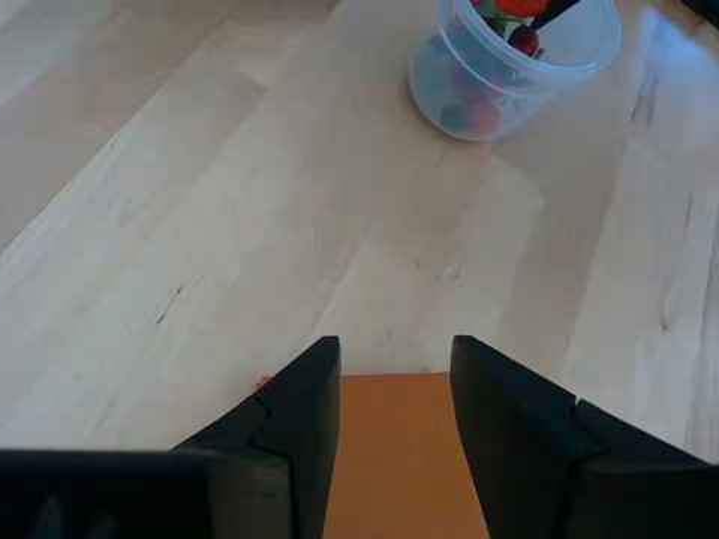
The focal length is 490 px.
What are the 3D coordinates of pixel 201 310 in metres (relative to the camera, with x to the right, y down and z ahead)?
(-0.078, 0.020, 0.234)

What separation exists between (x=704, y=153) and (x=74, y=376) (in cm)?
50.0

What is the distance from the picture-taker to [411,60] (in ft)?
1.057

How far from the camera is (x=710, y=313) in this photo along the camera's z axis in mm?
367

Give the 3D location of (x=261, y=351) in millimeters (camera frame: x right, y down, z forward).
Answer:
(-49, 40, 238)

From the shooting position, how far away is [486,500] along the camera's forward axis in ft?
0.277

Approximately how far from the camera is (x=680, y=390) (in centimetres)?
33.0

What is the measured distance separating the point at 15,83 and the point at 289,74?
149 millimetres

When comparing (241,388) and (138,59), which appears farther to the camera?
(138,59)

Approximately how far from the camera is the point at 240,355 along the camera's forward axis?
9.18 inches

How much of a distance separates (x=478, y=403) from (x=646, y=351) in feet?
0.985

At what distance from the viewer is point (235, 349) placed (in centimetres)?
23.3

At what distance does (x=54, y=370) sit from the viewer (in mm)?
202

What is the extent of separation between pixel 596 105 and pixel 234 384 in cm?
35.7

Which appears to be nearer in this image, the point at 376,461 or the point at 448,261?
the point at 376,461

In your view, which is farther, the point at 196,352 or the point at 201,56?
the point at 201,56

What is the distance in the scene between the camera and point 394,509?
8.97 inches

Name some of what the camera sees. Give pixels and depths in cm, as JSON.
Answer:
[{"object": "cup", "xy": [507, 68], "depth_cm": 25.5}]
